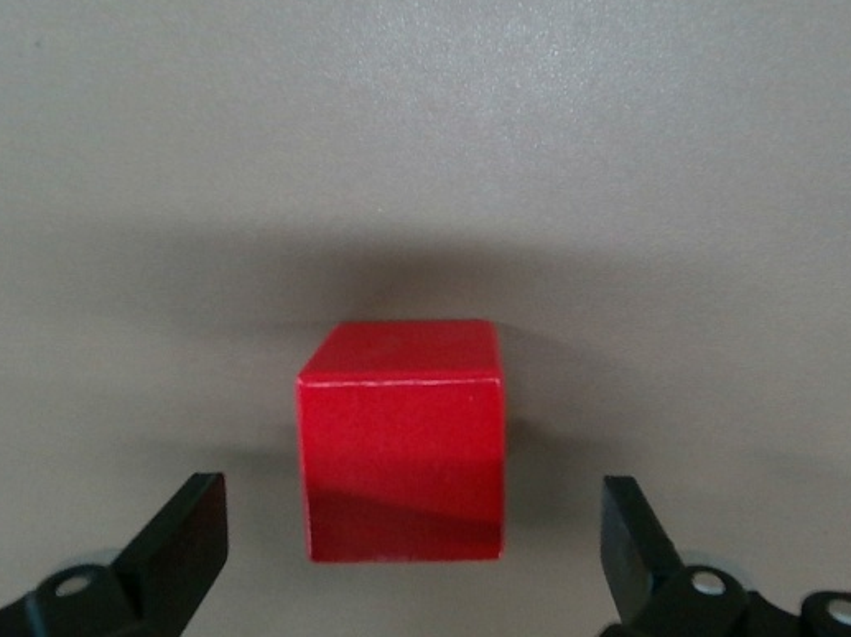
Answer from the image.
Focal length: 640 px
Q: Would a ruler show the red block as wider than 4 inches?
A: no
